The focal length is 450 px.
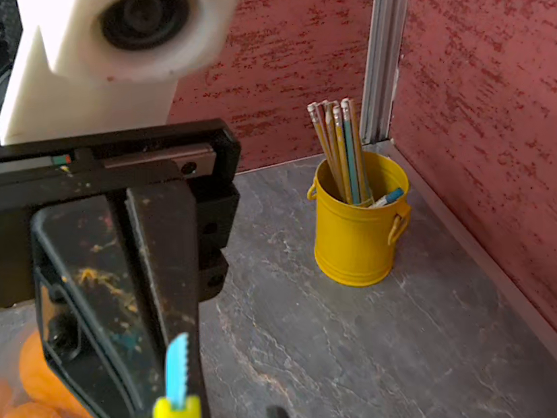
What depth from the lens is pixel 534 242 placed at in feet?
1.742

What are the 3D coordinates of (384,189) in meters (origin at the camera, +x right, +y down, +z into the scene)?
(0.114, -0.022, 0.536)

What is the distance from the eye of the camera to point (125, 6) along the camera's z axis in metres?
0.079

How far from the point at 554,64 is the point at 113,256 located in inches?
18.19

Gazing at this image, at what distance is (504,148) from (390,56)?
0.749ft

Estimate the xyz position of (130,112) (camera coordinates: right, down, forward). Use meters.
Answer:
(-0.046, -0.028, 0.134)

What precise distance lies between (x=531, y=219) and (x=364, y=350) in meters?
0.219

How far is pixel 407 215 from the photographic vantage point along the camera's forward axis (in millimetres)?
501

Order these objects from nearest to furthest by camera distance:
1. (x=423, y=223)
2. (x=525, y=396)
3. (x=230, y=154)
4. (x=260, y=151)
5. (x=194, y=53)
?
(x=194, y=53)
(x=230, y=154)
(x=525, y=396)
(x=423, y=223)
(x=260, y=151)

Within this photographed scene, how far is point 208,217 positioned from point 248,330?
0.359m

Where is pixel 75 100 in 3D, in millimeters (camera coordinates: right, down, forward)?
(-56, -28, 117)

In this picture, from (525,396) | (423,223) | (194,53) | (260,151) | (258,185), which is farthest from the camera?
(260,151)

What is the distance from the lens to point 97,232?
0.114 m

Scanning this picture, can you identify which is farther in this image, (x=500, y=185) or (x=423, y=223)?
(x=423, y=223)

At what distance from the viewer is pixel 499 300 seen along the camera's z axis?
1.774 ft

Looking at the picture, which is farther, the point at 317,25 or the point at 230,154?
the point at 317,25

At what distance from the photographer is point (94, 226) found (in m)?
0.114

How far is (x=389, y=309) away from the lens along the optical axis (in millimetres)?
529

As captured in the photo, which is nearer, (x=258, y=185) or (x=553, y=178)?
(x=553, y=178)

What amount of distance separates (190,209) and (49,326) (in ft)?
0.187

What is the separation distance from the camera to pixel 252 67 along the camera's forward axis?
656 mm

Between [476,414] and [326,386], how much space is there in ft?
0.433

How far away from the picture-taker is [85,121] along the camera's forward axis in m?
0.128
